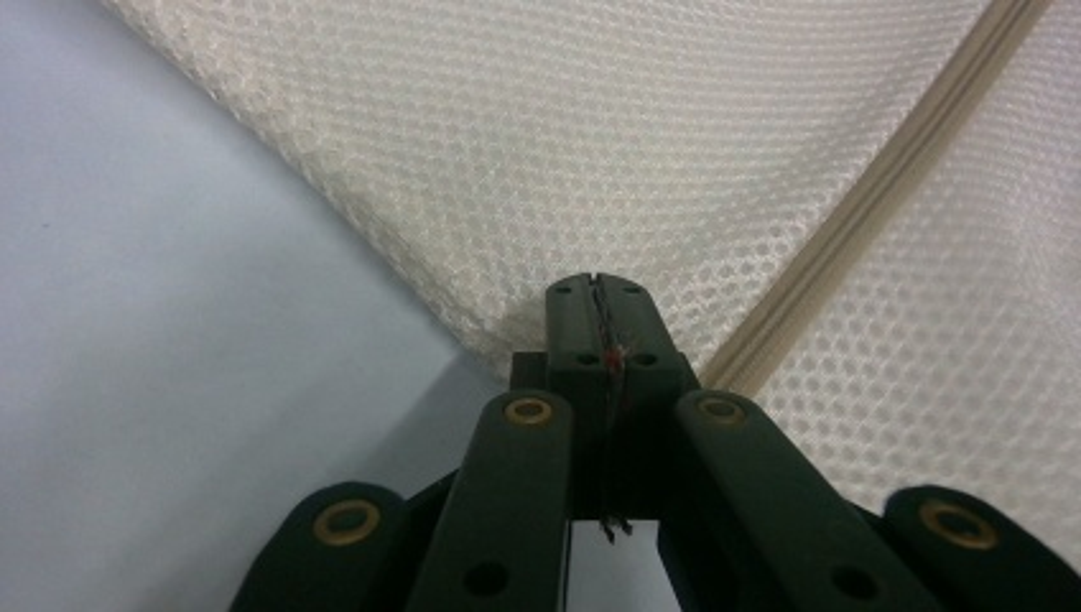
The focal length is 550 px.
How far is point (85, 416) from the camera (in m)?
0.091
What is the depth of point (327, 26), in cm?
11.8
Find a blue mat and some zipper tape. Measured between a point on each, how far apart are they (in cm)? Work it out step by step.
Blue mat: pixel (192, 335), depth ≈ 9.8 cm
Zipper tape: pixel (878, 179), depth ≈ 12.9 cm
Difference in the image plane ≈ 14.6 cm
Depth difference = 12.9 - 9.8 = 3.1 cm
Distance = √(difference in the image plane² + depth difference²) = √(14.6² + 3.1²) = 14.9 cm
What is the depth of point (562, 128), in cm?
12.1
